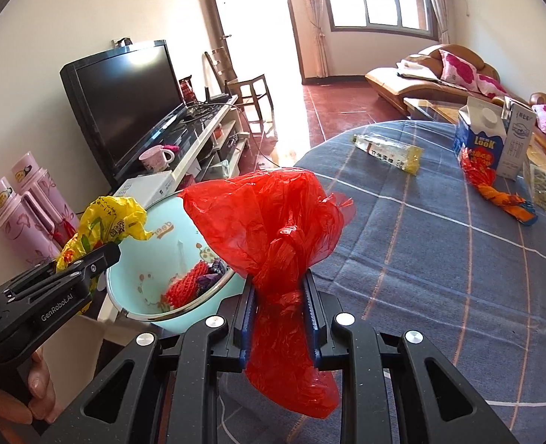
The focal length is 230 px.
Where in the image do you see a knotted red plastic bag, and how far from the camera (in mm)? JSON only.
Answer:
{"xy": [272, 214], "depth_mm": 119}

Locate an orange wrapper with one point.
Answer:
(503, 199)

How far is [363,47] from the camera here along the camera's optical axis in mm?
2517

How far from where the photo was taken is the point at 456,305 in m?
0.144

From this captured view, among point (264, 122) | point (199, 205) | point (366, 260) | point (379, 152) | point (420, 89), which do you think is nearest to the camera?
point (199, 205)

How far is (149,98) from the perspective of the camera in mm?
861

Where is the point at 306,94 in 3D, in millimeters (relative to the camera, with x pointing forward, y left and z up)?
(2660, -426, 1649)

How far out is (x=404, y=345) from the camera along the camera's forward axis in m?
0.059

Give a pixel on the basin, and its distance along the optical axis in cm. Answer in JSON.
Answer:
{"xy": [159, 244], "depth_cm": 37.0}

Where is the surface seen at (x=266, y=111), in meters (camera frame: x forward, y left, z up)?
(2.353, 0.079, 1.217)

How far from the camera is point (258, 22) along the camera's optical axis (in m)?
2.415

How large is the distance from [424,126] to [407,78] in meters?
1.906

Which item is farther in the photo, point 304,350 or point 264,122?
point 264,122

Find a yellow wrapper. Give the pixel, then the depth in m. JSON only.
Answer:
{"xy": [387, 154], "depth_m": 0.288}

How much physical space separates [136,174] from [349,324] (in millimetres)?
913

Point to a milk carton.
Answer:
(483, 139)

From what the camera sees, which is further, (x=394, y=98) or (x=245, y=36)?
(x=245, y=36)

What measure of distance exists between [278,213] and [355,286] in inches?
4.19

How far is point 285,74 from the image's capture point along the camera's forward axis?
301.8 centimetres

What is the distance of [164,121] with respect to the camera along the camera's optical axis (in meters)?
1.001

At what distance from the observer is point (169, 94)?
3.387ft
